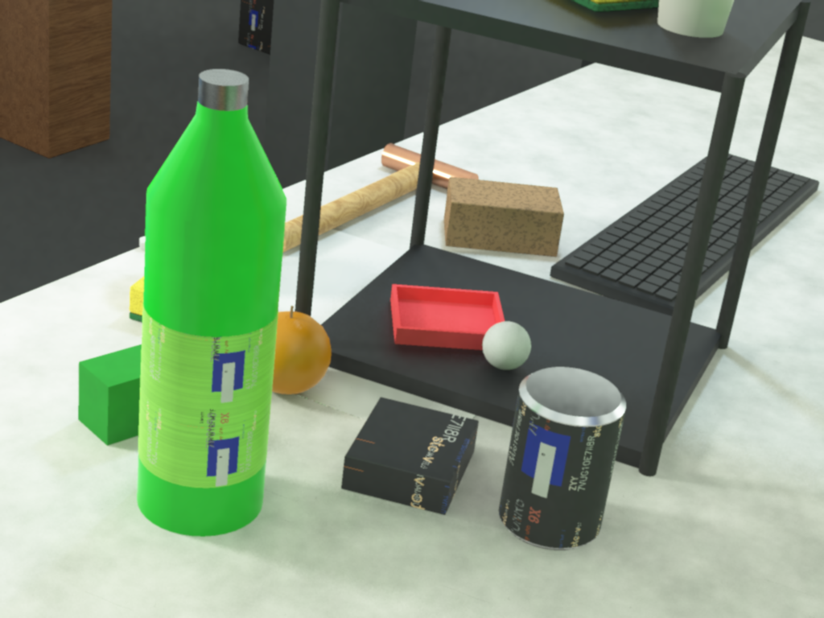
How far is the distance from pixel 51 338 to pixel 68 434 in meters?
0.14

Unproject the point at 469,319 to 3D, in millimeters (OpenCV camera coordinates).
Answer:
(50, 9, 1286)

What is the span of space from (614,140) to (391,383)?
2.262 ft

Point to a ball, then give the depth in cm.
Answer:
(506,345), 119.5 cm

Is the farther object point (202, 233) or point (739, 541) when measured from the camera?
point (739, 541)

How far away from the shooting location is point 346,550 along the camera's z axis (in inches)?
39.55

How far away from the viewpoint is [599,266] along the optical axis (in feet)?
4.64

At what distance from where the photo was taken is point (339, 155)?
2910 millimetres

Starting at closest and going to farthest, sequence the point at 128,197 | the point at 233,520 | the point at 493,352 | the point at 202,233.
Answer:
the point at 202,233
the point at 233,520
the point at 493,352
the point at 128,197

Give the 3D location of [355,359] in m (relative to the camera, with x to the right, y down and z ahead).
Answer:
(-0.046, 0.041, 1.207)

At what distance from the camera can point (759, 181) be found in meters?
1.25

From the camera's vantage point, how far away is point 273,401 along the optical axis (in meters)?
1.16

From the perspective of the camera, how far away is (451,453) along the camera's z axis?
1.07 meters

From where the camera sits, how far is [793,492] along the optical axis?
3.715 feet

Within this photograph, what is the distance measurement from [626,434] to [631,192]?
54.3 centimetres

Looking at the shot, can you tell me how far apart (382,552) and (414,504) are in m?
0.06

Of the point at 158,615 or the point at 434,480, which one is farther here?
the point at 434,480

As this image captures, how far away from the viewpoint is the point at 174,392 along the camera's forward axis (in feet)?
3.12

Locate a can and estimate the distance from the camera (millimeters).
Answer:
(561, 458), 991 millimeters
